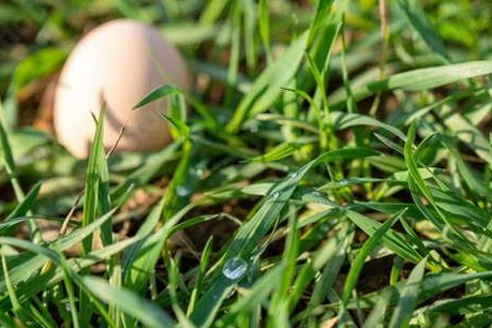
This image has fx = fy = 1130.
- How much jaw opening does the egg at column 117, row 87 require? Answer in m. A rough figure will do. Digits only.
= 0.05
- Find the depth of the egg at column 117, row 87. Answer in m. A rough figure will do. Digits only.
= 0.39
